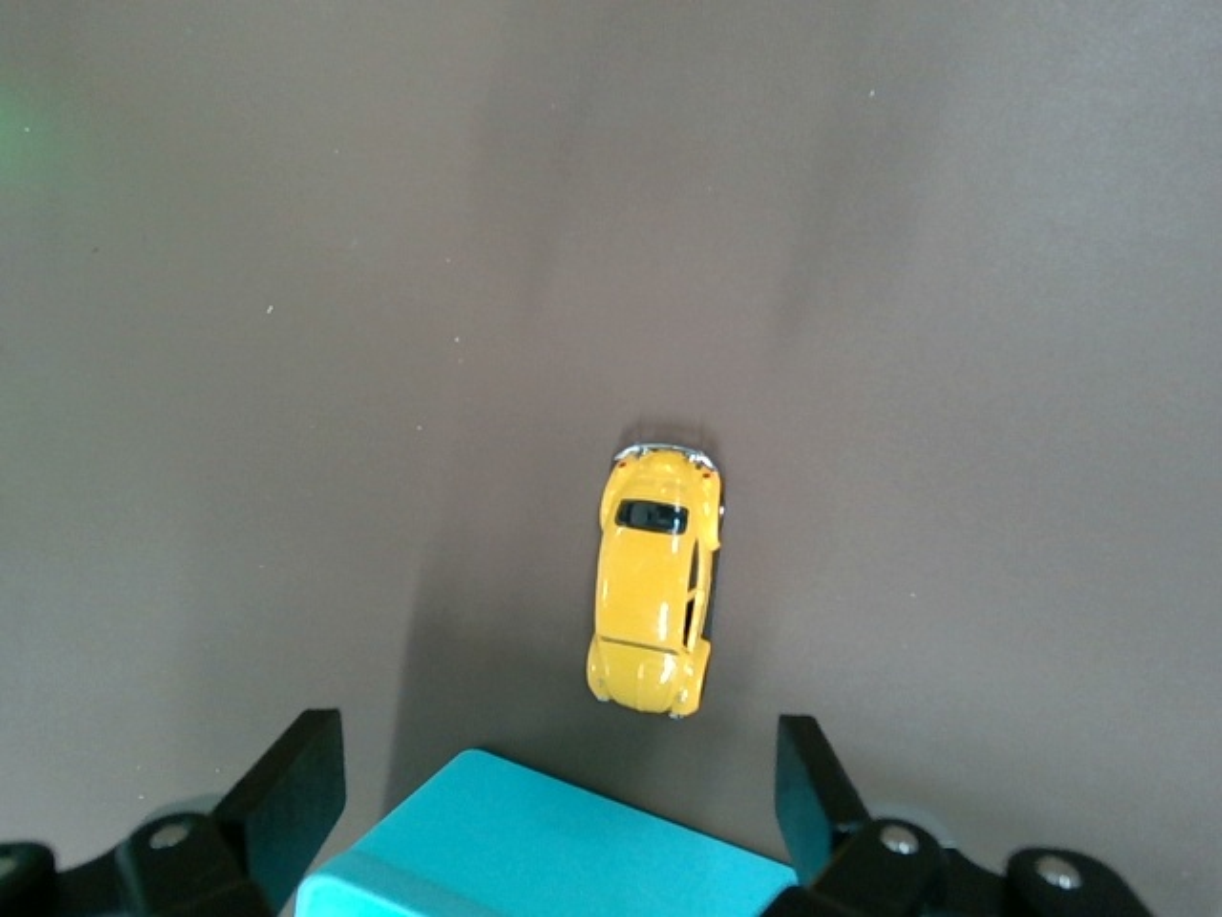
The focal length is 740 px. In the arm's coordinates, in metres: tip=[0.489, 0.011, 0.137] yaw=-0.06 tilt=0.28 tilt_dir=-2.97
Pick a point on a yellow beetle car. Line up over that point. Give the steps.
Yellow beetle car: at (661, 581)
Where the gripper would land: (664, 575)
Gap right in the image ≈ -0.001 m
Gap up in the image ≈ -0.002 m
Image right, in the arm's axes = (cos(yaw), sin(yaw)) = (cos(-0.06), sin(-0.06)) = (0.998, -0.060)
Image up, in the arm's axes = (-sin(yaw), cos(yaw)) = (0.060, 0.998)
Move = gap right · image right + gap up · image up = -0.001 · (0.998, -0.060) + (-0.002) · (0.060, 0.998) = (-0.001, -0.002) m
Target = tip + move = (0.489, 0.011) + (-0.001, -0.002) = (0.488, 0.009) m
Distance to move = √((-0.001)² + (-0.002)²) = 0.002 m
Lined up already (within 0.02 m)? 0.002 < 0.02, so yes
